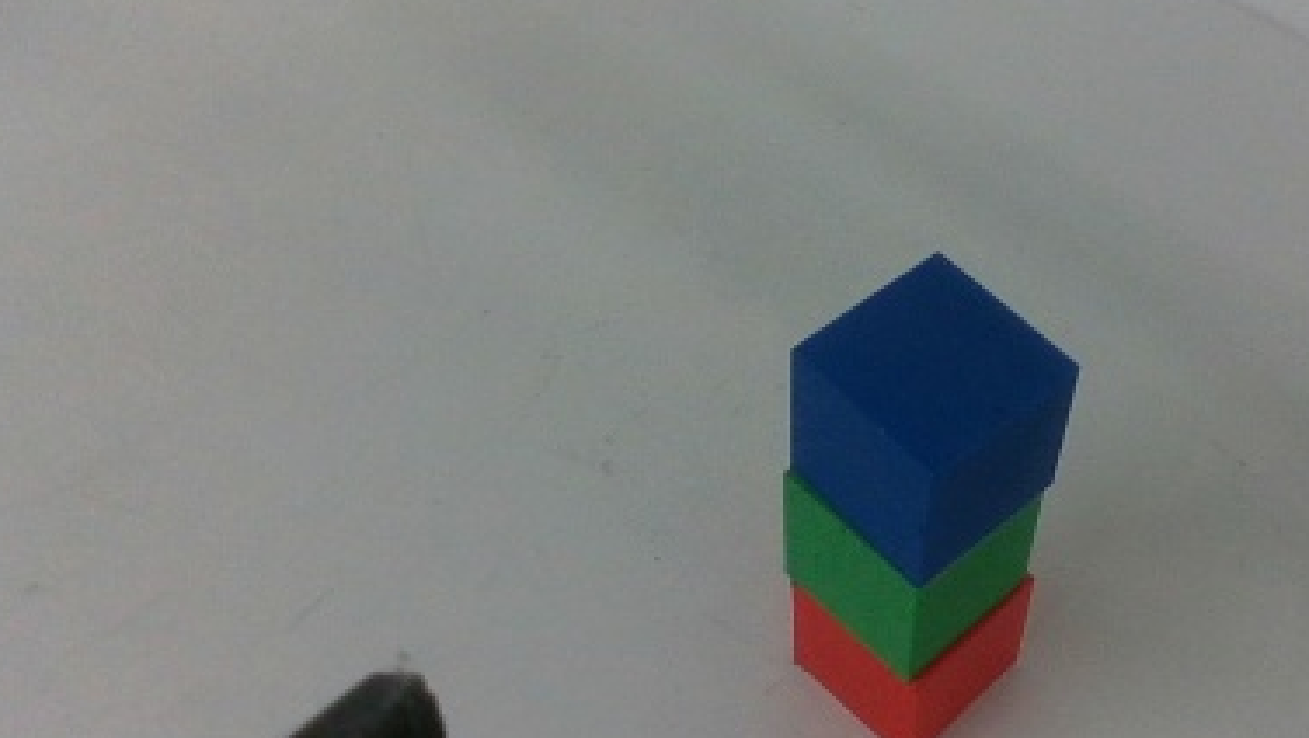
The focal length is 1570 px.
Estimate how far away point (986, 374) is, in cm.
37.4
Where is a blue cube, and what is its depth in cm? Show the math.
Location: (934, 384)
Edge pixels: (831, 507), (1018, 320)
Span in pixels = sqrt((1018 - 831)^2 + (507 - 320)^2) = 264 px
Physical span ≈ 6.7 cm
Depth = focal length * physical span / span in pixels = 1570 * 6.7 / 264 = 39.8 cm
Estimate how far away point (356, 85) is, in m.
0.65
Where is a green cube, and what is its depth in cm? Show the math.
Location: (903, 621)
Edge pixels: (789, 570), (1008, 591)
Span in pixels = sqrt((1008 - 789)^2 + (591 - 570)^2) = 220 px
Physical span ≈ 6.1 cm
Depth = focal length * physical span / span in pixels = 1570 * 6.1 / 220 = 43.5 cm
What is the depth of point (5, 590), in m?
0.50
